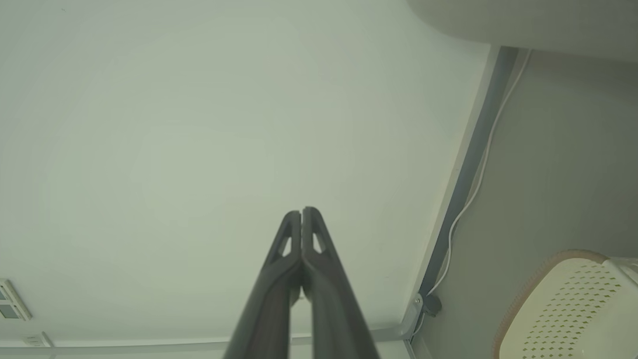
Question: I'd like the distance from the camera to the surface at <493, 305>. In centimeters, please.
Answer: Around 71.1 centimeters

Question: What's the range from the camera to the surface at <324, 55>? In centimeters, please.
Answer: Around 59.8 centimeters

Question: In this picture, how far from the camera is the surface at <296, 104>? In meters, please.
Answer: Around 0.636 meters

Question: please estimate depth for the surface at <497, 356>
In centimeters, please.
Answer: Around 48.1 centimeters

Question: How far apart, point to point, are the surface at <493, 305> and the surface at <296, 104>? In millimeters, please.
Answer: Around 676 millimeters

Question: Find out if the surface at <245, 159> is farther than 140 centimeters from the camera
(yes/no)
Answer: No

